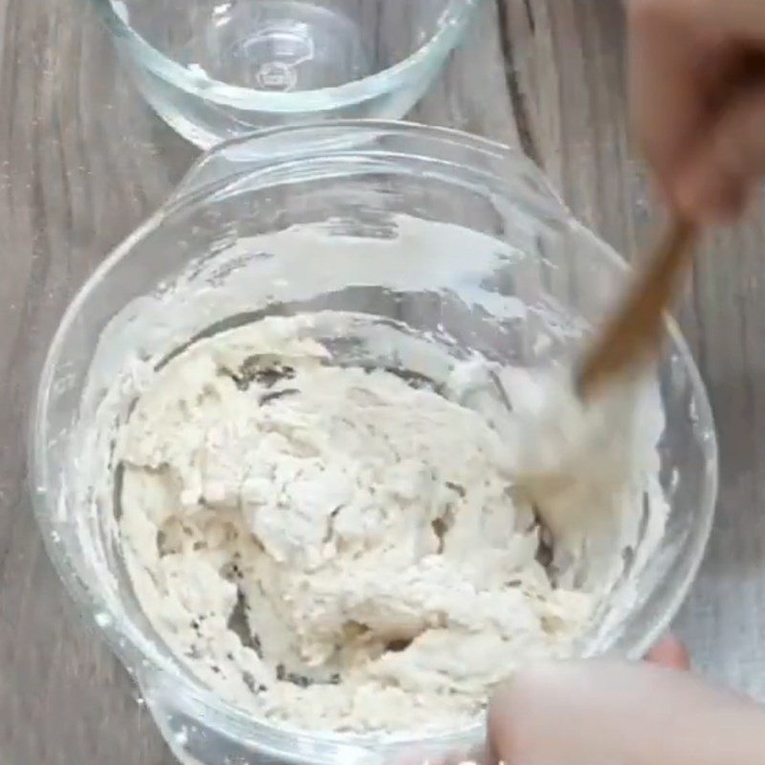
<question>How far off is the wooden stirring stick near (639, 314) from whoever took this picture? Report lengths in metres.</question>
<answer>0.624</answer>
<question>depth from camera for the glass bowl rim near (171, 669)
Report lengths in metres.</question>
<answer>0.643</answer>
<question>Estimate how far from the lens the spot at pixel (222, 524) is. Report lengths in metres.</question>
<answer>0.732</answer>
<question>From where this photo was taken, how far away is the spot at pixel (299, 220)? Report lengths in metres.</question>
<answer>0.746</answer>
